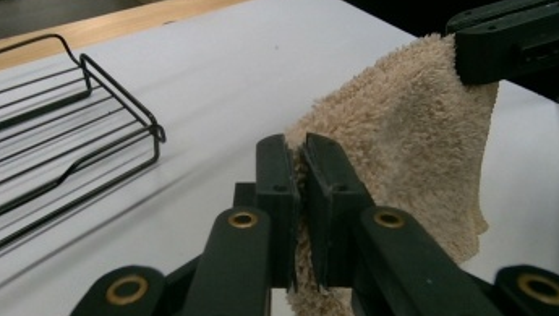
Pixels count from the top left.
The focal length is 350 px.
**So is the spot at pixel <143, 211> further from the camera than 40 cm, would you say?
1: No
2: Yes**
1: No

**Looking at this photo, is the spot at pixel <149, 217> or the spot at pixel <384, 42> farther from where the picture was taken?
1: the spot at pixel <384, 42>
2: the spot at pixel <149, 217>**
1: the spot at pixel <384, 42>

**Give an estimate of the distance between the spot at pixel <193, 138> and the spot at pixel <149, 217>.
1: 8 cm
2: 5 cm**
1: 8 cm

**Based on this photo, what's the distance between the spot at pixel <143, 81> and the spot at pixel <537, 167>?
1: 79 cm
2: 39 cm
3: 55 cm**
2: 39 cm

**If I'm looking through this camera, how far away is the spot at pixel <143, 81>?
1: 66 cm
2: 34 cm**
2: 34 cm

